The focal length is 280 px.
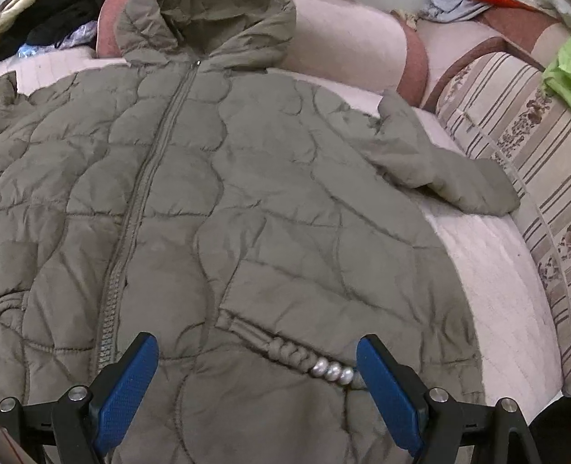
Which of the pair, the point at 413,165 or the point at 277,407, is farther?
the point at 413,165

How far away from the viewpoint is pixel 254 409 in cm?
11.7

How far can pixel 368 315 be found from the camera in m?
0.172

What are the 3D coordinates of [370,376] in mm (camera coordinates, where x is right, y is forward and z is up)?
(33, 91, -53)

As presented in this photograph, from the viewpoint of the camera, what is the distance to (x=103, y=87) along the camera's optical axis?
0.902 ft

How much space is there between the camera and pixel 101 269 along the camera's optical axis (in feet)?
0.465

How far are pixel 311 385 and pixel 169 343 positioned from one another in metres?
0.079

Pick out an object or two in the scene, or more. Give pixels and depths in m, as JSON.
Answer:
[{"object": "olive quilted jacket", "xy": [190, 218], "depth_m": 0.182}, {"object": "pink quilted bed", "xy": [489, 264], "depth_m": 0.320}]

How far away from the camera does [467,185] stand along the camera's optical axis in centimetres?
38.4

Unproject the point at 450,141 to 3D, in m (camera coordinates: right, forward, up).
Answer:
(0.412, 0.578, 0.230)

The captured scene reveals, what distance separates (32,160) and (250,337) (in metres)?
0.251

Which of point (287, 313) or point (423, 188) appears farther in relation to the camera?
point (423, 188)

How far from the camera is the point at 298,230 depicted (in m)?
0.199

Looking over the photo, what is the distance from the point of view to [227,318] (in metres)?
0.143

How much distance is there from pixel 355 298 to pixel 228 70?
1.202 feet

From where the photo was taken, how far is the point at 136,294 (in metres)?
0.137

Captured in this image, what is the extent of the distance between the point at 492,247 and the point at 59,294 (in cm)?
51.5

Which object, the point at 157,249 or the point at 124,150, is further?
the point at 124,150
